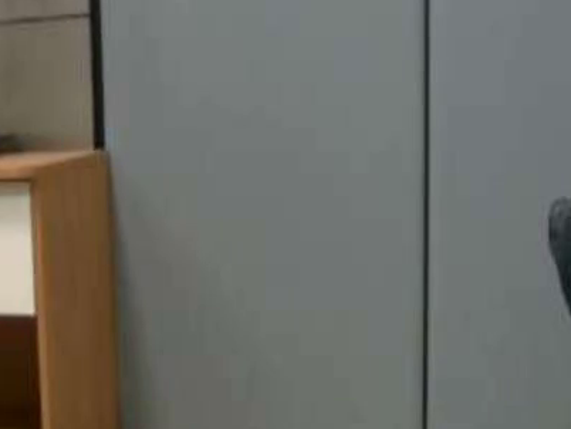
| lens-to-point at [399, 382] distance | 1172 millimeters |
| lens-to-point at [110, 14] distance | 1177 millimeters |
| the point at [232, 299] depth (from camera) | 1199 millimeters |
| the point at [240, 317] depth from viewpoint | 1201 millimeters |
| the point at [566, 13] depth value | 1080 millimeters |
| distance the point at [399, 382] to the point at [240, 317] | 277 millimeters |
| the point at [304, 33] depth | 1140 millimeters |
| distance from camera to the point at [235, 101] | 1165 millimeters |
